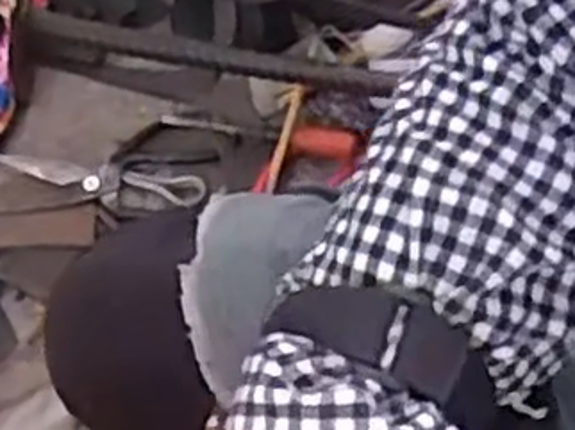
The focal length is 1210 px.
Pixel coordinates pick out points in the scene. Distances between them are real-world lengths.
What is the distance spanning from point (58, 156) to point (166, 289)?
399 millimetres

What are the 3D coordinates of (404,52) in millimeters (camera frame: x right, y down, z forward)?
(84, -117, 867)

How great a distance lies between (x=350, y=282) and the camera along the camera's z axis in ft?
1.052

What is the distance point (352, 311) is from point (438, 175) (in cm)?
4.2

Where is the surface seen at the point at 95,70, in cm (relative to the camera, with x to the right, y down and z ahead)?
(-14.1, -10.6, 89.3)

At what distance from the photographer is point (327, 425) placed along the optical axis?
288 mm

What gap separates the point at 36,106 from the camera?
34.94 inches

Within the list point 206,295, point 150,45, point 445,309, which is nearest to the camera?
point 445,309

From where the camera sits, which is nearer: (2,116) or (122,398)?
(122,398)

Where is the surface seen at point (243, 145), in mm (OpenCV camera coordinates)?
(-31, -50, 862)

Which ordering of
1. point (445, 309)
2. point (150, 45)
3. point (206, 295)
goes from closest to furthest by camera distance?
1. point (445, 309)
2. point (206, 295)
3. point (150, 45)

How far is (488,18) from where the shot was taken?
0.329 m

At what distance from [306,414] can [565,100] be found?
0.107 m

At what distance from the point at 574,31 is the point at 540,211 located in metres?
0.047

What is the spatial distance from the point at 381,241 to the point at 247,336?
18.5 centimetres

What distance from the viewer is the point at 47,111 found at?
88.9 centimetres

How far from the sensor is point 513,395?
335 mm

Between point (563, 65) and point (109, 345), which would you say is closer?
point (563, 65)

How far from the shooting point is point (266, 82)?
851 millimetres

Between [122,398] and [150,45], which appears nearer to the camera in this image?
[122,398]

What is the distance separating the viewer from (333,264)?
32.9 centimetres

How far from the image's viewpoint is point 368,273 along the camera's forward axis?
0.319m

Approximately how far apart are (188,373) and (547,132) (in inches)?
9.23
